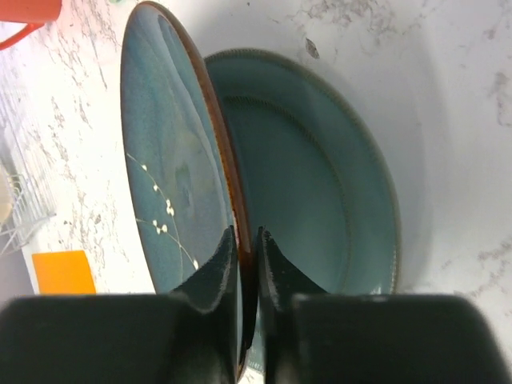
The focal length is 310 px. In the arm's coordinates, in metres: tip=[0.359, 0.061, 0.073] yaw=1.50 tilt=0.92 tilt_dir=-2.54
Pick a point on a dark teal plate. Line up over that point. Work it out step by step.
Dark teal plate: at (317, 184)
Where the gripper would land: (304, 214)
Error right in the image ≈ 0.008 m
Error up in the image ≈ 0.019 m
Image right, in the arm's axes = (cos(yaw), sin(yaw)) = (cos(1.50), sin(1.50)) = (0.071, 0.997)
Image up, in the arm's axes = (-sin(yaw), cos(yaw)) = (-0.997, 0.071)
Move = error right × image right + error up × image up = 0.008 × (0.071, 0.997) + 0.019 × (-0.997, 0.071) = (-0.018, 0.009) m
New position = tip + move = (0.359, 0.061) + (-0.018, 0.009) = (0.341, 0.070) m
Distance to move = √((-0.018)² + 0.009²) = 0.02012 m
Lined up to begin with (within 0.02 m)? 0.02012 ≥ 0.02, so no
